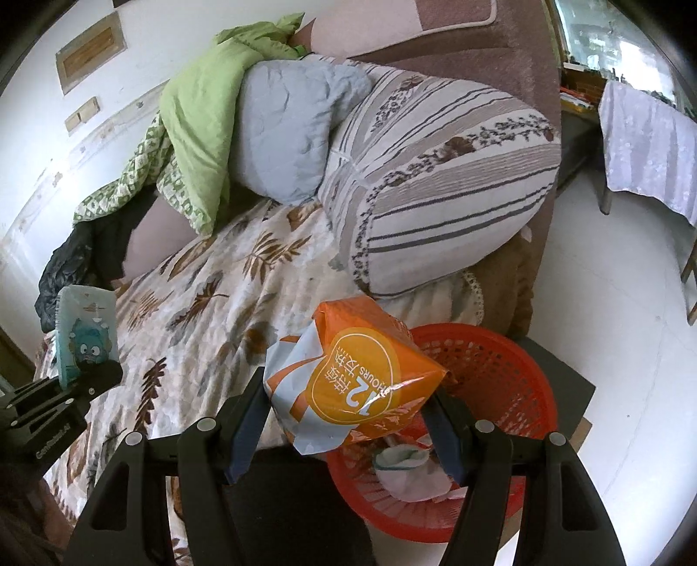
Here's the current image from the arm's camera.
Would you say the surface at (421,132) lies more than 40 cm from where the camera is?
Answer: Nope.
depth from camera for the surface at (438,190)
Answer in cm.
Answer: Roughly 22.1 cm from the viewpoint.
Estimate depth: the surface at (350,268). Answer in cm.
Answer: Somewhere near 30.4 cm.
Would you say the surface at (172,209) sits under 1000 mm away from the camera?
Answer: Yep.
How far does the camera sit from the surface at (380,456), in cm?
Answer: The depth is 23.7 cm.
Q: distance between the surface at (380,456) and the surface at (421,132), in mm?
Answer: My estimate is 362 mm.
